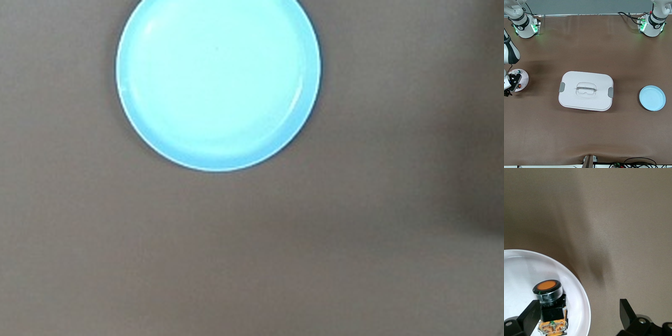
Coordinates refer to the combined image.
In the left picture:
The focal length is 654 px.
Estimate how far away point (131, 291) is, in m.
0.657
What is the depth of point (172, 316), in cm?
66.2
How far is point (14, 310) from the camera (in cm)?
66.1
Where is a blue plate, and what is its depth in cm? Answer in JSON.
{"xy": [221, 66], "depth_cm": 60.7}
